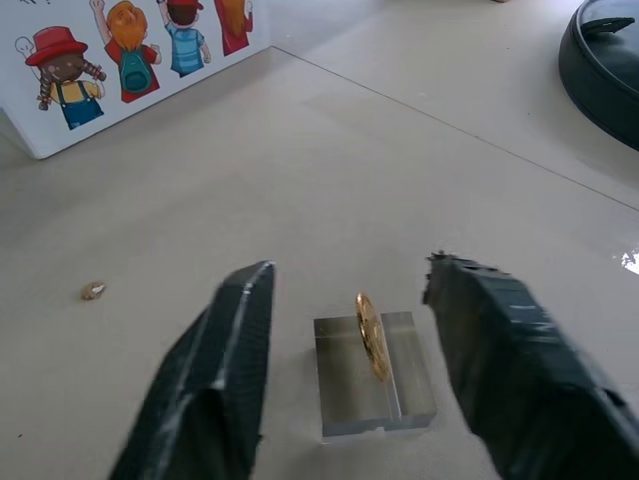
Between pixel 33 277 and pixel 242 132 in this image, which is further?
pixel 242 132

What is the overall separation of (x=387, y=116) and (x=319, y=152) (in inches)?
1.96

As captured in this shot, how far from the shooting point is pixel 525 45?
0.882ft

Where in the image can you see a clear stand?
(371, 378)

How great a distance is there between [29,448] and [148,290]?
56 millimetres

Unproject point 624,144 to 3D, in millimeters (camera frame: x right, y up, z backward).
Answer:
(159, 51, -199)

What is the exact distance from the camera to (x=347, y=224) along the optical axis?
0.163 m

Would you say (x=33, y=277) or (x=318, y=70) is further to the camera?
(x=318, y=70)

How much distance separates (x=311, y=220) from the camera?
16.6 cm

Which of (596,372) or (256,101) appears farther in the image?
(256,101)

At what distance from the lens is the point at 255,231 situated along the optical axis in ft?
0.535

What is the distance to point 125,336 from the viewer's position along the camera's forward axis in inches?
5.23

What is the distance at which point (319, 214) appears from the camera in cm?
16.8

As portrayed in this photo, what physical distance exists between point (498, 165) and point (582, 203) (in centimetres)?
3.9

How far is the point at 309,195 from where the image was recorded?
0.578 ft

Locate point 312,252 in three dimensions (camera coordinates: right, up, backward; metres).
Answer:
(0.000, -0.004, -0.154)

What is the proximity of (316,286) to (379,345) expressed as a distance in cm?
3.8

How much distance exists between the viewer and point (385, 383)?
108 millimetres
